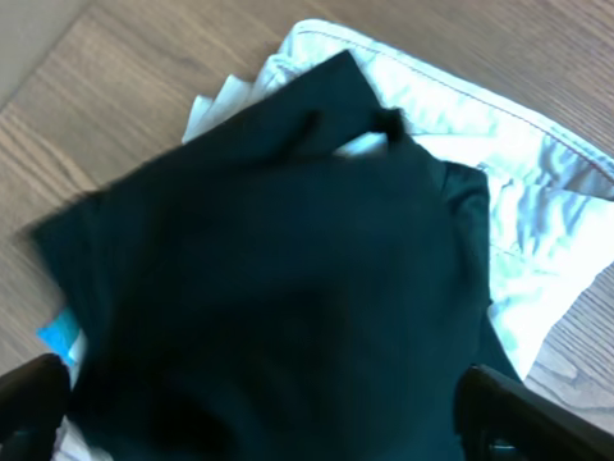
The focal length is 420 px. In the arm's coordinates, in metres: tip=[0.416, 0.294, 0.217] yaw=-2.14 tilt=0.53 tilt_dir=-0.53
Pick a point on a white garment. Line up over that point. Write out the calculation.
White garment: pixel (572, 204)
Spot straight below the gripper: (270, 297)
Offset right in the image ≈ 0.149 m
Offset up in the image ≈ 0.056 m
Image right, in the arm's axes = (cos(yaw), sin(yaw)) = (cos(-2.14), sin(-2.14)) = (-0.539, -0.842)
Image up, in the arm's axes = (-sin(yaw), cos(yaw)) = (0.842, -0.539)
Move = offset right × image right + offset up × image up = 0.149 × (-0.539, -0.842) + 0.056 × (0.842, -0.539) = (-0.033, -0.156) m
New position = tip + move = (0.416, 0.294) + (-0.033, -0.156) = (0.383, 0.138) m
Length of the move = √((-0.033)² + (-0.156)²) = 0.159 m
Lined up before the move (within 0.02 m)? 0.159 ≥ 0.02, so no
